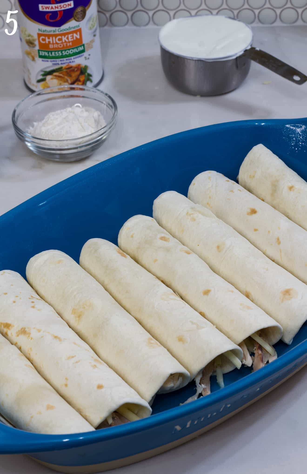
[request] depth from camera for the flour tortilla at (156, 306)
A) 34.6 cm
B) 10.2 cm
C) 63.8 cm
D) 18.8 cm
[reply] C)
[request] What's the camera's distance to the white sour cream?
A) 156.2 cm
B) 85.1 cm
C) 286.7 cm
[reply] B)
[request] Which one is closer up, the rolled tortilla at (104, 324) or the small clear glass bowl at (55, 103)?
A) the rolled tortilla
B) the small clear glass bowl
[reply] A)
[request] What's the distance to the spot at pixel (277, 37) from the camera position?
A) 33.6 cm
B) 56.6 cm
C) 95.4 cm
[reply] C)
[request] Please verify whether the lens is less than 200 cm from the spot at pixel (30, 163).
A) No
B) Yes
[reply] B)
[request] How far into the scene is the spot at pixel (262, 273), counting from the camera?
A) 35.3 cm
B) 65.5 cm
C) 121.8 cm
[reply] B)
